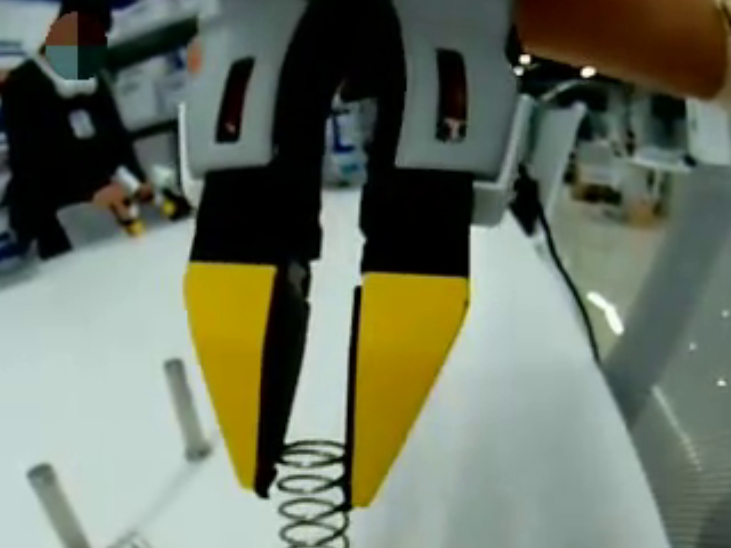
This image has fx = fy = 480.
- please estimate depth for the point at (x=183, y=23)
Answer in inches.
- Its depth is about 91.3 in.
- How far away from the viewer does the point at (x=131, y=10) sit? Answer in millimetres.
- Its depth is about 2304 mm.
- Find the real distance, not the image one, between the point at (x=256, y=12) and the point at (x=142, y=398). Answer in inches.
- Around 11.4 in, point to point.
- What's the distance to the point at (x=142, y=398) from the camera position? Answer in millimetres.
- 315 mm, roughly.
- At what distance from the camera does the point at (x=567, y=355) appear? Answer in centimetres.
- Depth: 34.1 cm.
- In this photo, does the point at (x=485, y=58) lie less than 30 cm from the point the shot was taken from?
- yes
